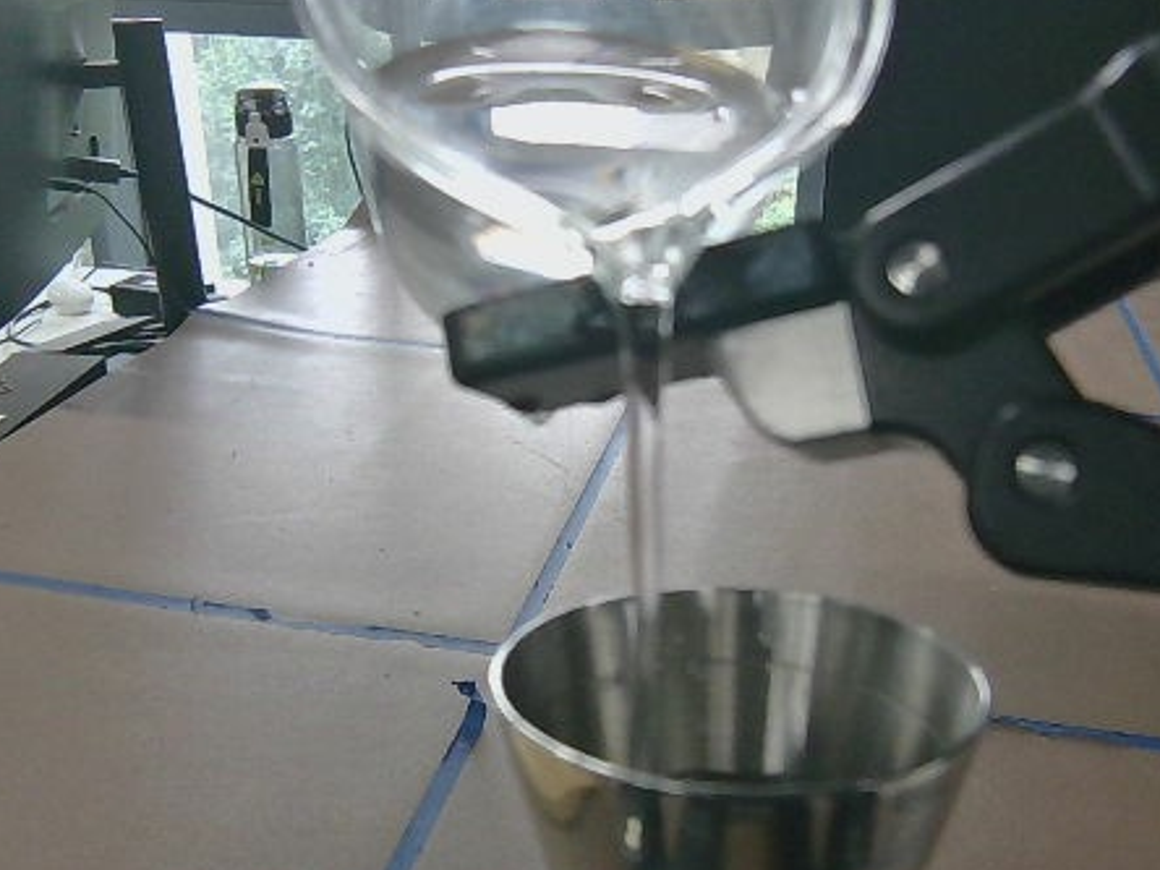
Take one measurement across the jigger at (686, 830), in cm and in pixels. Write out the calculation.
Actual size ≈ 6.1 cm
Edges: (539, 830), (936, 830)
Size in the image = 936 − 539 = 397 px
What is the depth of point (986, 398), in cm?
10.4
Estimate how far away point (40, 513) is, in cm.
72.8
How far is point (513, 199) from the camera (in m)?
0.11
